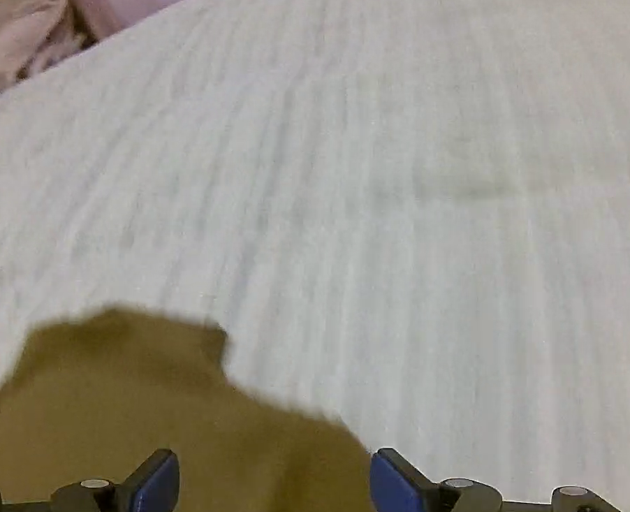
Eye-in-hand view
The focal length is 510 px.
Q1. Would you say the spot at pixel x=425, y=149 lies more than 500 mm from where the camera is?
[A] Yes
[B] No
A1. B

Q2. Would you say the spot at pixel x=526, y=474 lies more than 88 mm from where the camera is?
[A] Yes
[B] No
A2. A

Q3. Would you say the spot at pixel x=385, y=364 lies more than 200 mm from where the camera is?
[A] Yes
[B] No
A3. A

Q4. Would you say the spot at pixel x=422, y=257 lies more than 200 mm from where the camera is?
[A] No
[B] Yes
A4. B

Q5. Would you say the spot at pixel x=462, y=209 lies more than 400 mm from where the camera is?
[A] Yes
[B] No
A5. B

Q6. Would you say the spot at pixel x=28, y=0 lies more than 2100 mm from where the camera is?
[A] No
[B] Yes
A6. A

